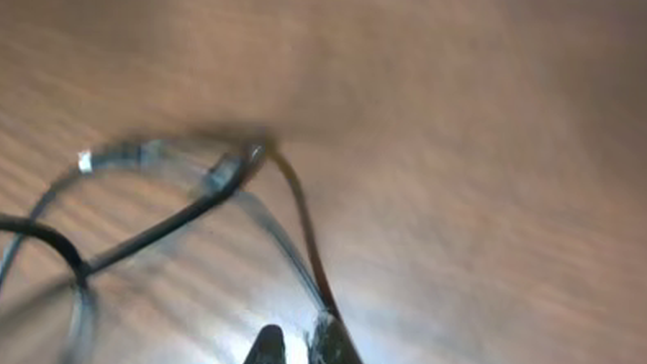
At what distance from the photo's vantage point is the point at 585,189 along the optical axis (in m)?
0.20

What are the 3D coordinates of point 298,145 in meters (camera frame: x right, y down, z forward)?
(-0.012, -0.017, 0.240)

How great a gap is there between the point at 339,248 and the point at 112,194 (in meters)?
0.12

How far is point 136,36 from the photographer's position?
0.27 m

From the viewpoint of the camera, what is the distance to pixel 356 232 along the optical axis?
230mm

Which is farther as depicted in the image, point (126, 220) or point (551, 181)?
point (126, 220)

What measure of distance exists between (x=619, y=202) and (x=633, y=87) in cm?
4.2

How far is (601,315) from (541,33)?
109 mm

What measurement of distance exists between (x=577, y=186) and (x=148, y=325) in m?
0.20

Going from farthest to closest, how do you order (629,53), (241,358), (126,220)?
1. (126,220)
2. (241,358)
3. (629,53)

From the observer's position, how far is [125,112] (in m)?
0.27

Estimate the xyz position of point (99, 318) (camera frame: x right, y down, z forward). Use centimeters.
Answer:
(-11.7, 7.1, 26.8)

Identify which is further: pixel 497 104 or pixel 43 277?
pixel 43 277

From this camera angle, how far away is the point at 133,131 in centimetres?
26.7

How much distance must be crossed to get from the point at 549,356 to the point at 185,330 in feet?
0.52

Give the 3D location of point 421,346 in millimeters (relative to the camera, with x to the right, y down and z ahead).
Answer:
(40, 67, 220)

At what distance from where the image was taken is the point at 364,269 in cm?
22.8

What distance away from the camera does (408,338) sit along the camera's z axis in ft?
0.73

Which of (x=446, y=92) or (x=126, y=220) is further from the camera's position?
(x=126, y=220)

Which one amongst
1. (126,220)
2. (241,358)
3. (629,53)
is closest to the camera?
(629,53)

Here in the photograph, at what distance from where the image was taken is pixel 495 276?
8.38 inches

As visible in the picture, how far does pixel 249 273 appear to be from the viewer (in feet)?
0.80

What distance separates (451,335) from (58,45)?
25.2cm
